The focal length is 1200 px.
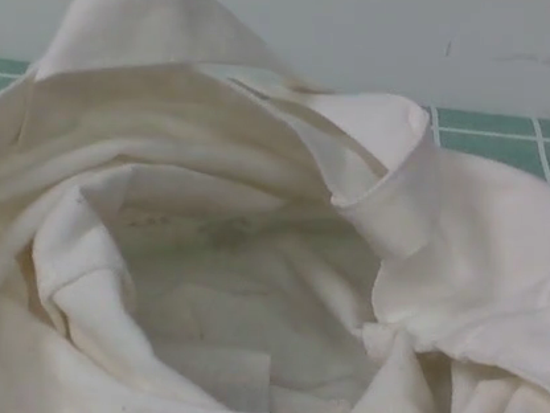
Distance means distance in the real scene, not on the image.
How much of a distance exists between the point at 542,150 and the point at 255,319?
228 millimetres

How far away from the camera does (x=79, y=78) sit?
1.106 feet

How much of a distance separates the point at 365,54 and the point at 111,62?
24.8cm

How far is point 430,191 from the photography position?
35.1 cm

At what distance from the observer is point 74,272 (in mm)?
308

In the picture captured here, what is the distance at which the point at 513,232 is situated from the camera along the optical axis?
0.366 m

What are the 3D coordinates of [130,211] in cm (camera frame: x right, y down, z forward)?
(-4.3, 0.1, 35.9)

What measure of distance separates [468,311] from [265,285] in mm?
67

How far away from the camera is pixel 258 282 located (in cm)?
38.4

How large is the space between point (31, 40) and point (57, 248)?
269mm

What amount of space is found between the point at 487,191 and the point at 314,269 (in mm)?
58

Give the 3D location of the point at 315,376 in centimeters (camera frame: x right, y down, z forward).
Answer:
(1.3, 5.3, 37.2)

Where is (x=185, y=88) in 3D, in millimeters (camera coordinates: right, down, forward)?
(-26, -34, 349)

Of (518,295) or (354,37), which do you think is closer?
(518,295)

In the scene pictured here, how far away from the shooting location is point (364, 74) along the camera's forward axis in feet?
1.880

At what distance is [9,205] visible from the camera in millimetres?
336

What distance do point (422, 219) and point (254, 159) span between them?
0.177ft

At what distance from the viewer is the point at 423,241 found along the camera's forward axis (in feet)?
1.150

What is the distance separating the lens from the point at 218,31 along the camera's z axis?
1.179 ft
